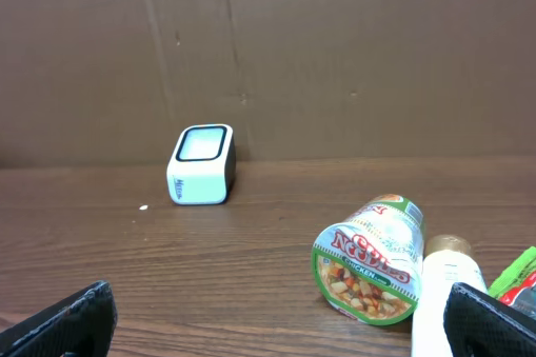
Prompt: Which 3D move takes the noodle cup at (372, 258) to the white barcode scanner at (202, 163), stated as camera left/right, up/down and forward/back distances? A rough figure will do.
Response: left 186 millimeters, up 84 millimeters and forward 229 millimeters

Prompt: The white tube doesn't move. Which way, right or left, does the white barcode scanner need to travel in the image to reach it?
Response: right

Prompt: If the gripper picked up the white barcode scanner, would it bring it closer to the camera or farther from the camera to place it at the white tube?
Response: closer

Prompt: Looking at the frame, which way is the white tube from the white barcode scanner, up or down?
Response: down

Prompt: Is the noodle cup under 50 millimeters across?
Response: no

